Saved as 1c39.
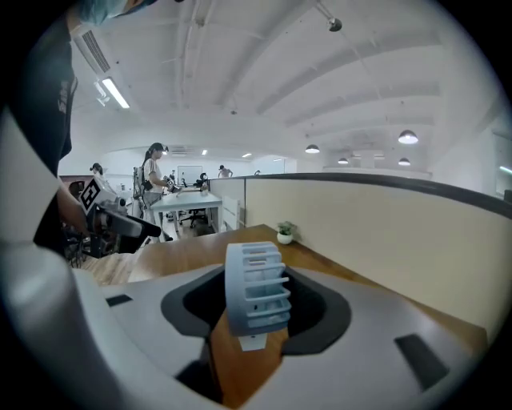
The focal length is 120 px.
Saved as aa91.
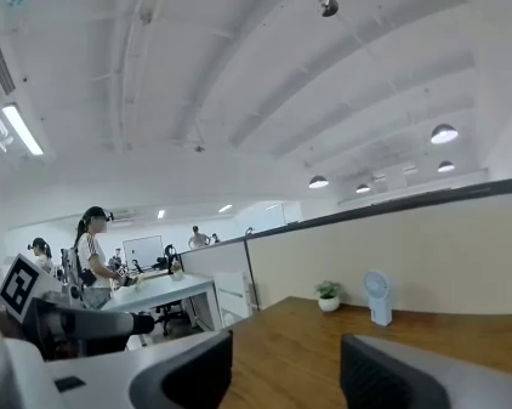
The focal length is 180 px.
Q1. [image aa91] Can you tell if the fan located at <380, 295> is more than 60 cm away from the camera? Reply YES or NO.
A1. NO

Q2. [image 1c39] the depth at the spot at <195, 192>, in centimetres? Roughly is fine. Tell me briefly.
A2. It's 209 cm away.

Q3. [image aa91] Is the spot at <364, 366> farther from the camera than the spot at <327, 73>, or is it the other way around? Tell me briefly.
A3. The more distant is the spot at <327, 73>.

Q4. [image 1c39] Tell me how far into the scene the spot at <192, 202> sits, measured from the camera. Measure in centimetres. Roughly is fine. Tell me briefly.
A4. Looks like 128 cm.

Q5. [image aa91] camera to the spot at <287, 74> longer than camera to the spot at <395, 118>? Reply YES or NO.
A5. NO

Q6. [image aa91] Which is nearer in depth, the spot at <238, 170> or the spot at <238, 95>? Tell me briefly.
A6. It's the spot at <238, 95>.

